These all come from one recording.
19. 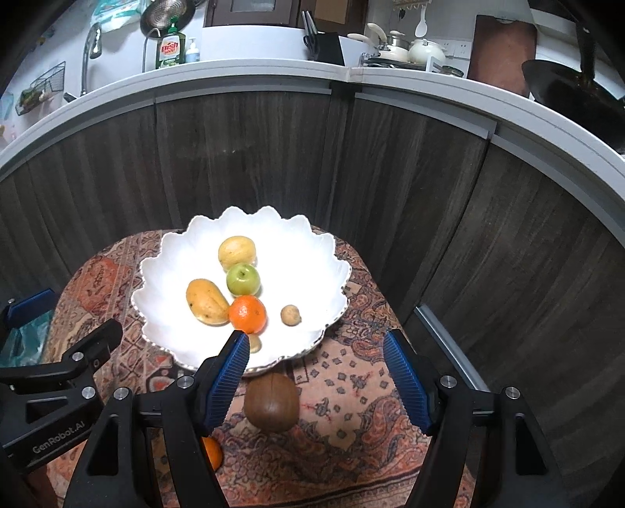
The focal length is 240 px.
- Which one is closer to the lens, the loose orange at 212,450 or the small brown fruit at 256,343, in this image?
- the loose orange
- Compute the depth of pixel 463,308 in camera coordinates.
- 33.7 centimetres
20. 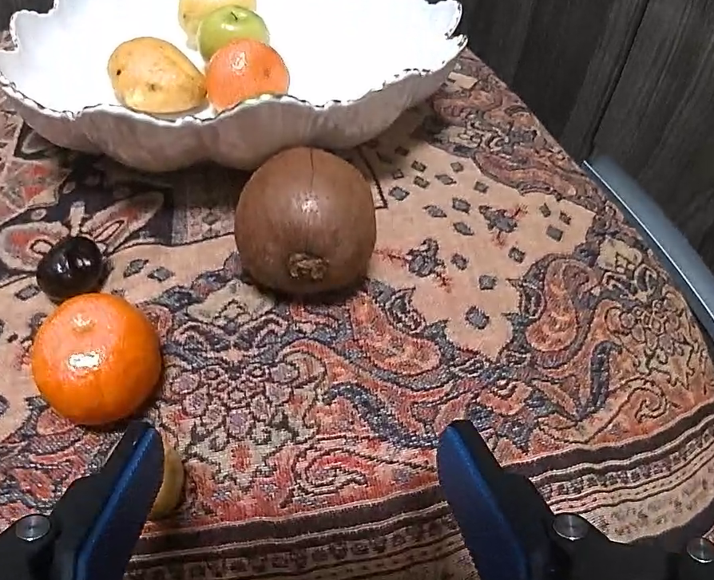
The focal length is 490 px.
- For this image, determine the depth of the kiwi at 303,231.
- 17.1 centimetres
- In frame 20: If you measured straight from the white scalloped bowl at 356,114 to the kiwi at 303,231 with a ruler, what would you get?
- 6.8 centimetres
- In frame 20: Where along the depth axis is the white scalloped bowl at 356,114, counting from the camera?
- 20.5 centimetres
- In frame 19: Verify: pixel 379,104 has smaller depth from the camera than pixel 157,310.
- nope
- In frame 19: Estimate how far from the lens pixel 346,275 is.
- 30.2 centimetres
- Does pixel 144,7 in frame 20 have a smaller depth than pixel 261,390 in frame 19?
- nope
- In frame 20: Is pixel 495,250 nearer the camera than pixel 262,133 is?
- nope
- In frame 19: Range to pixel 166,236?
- 31.6 centimetres
